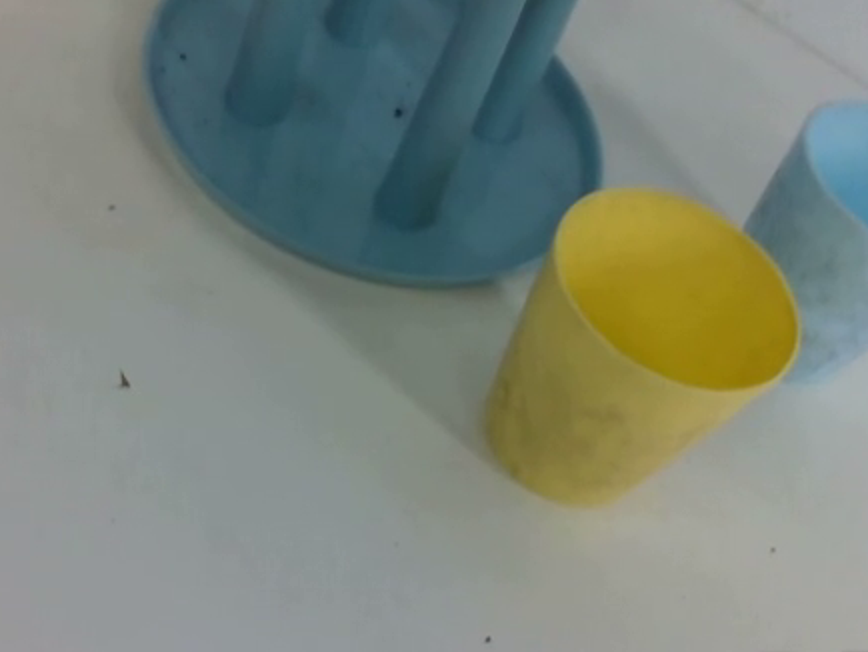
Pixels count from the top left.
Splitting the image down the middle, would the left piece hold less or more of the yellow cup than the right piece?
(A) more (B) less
(B) less
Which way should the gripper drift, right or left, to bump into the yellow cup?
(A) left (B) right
(B) right
